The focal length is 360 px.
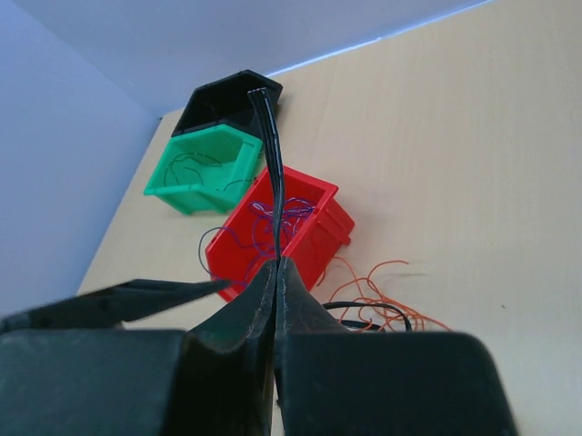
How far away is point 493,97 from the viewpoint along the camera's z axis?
0.41 meters

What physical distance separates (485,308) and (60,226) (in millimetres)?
803

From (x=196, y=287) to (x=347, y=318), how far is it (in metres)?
0.20

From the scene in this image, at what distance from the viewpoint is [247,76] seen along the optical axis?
615 mm

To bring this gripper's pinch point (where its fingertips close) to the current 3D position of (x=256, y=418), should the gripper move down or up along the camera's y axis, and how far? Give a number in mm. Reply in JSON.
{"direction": "down", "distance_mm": 18}

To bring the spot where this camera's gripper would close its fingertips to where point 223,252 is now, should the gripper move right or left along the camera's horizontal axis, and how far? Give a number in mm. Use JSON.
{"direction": "left", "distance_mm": 84}

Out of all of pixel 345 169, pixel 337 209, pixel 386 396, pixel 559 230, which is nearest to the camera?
pixel 386 396

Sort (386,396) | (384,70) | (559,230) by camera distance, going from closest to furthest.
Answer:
1. (386,396)
2. (559,230)
3. (384,70)

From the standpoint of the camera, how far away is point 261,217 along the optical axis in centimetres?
47.2

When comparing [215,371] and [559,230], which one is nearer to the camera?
[215,371]

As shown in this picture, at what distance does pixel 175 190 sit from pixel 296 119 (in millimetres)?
227

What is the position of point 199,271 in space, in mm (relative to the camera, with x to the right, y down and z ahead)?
(-142, 77, 549)

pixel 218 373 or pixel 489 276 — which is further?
pixel 489 276

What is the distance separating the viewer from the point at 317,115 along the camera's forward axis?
0.57 m

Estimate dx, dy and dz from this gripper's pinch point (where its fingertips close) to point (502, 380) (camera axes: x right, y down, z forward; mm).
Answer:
(172, 108, 134)

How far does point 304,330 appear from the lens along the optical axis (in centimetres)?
7.6

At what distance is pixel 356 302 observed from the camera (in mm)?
383

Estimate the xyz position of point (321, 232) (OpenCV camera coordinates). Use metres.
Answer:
(0.031, 0.013, 0.391)

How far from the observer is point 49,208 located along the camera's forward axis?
74.5 cm

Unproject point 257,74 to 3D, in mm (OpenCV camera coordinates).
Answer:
(-59, -247, 607)

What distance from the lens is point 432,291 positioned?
13.64 inches

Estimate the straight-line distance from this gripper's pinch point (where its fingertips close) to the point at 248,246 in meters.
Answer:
0.34

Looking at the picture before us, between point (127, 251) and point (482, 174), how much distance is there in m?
0.61

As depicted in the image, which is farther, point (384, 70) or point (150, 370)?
point (384, 70)

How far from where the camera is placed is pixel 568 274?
292mm

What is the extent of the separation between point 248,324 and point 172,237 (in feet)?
1.92

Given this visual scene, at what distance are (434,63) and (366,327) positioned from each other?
0.37 meters
